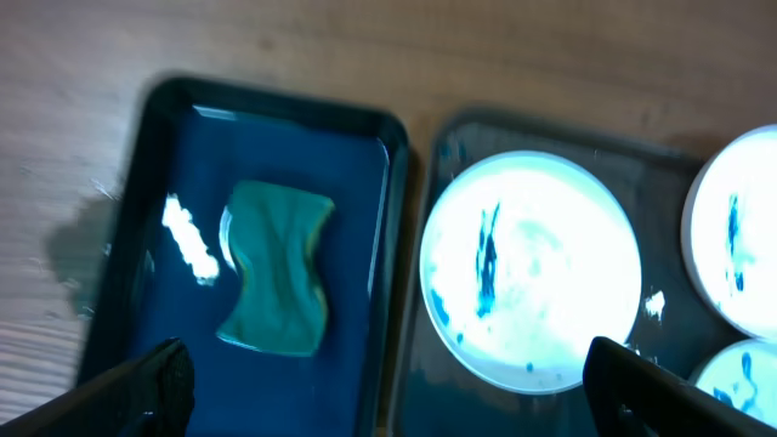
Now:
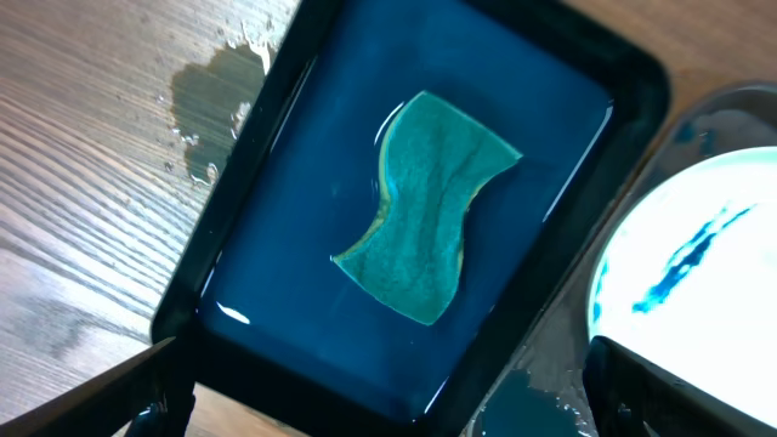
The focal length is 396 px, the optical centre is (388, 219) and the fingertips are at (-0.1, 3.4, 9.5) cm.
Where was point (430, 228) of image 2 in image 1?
[283, 276]
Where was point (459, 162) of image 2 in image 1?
[285, 220]
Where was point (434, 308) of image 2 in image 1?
[309, 338]
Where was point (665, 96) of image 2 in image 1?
[402, 129]
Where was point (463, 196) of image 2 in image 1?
[295, 242]
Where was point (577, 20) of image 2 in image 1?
[324, 105]
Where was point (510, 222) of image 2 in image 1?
[352, 253]
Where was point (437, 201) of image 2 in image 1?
[281, 254]
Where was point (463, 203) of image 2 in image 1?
[297, 247]
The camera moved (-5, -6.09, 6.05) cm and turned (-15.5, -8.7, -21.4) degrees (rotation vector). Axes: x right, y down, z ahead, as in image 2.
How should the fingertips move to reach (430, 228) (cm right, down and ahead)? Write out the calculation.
Same point in image 1: (283, 276)
Lens distortion: small
Without the rotation = (283, 276) rotated by (15.5, 8.7, 21.4) degrees = (350, 140)
Disparity in y = 140 - 228 = -88 px
Pixels from centre = 140 - 219 = -79 px
Depth = (focal length × move down - pixels from centre × move ahead) / disparity = (396 × (-6.09) - (-79) × 6.05) / (-88) = (-2411.64 - (-477.95)) / (-88) = -1933.69 / (-88) = 22.0 cm
Right of the camera = (x - centre x) × depth / focal length = (430 - 388) × 22.0 / 396 = 2.3 cm
Down from the camera = (y - centre y) × depth / focal length = (228 - 219) × 22.0 / 396 = 0.5 cm
From the fingertips = (right, down, depth) - fingertips = (2.3, 0.5, 22.0) - (-0.1, 3.4, 9.5) = (2.4, -2.9, 12.5) cm
Would the fingertips close on that exact spot? no
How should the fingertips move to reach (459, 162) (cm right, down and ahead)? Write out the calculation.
Same point in image 1: (285, 220)
Lens distortion: small
Without the rotation = (285, 220) rotated by (15.5, 8.7, 21.4) degrees = (370, 86)
Disparity in x = 370 - 459 = -89 px
Pixels from centre = 370 - 388 = -18 px
Depth = (focal length × move right - pixels from centre × move ahead) / disparity = (396 × (-5) - (-18) × 6.05) / (-89) = (-1980 - (-108.9)) / (-89) = -1871.1 / (-89) = 21.0 cm
Right of the camera = (x - centre x) × depth / focal length = (459 - 388) × 21.0 / 396 = 3.8 cm
Down from the camera = (y - centre y) × depth / focal length = (162 - 219) × 21.0 / 396 = -3.0 cm
From the fingertips = (right, down, depth) - fingertips = (3.8, -3.0, 21.0) - (-0.1, 3.4, 9.5) = (3.9, -6.4, 11.5) cm
Would the fingertips close on that exact spot? no
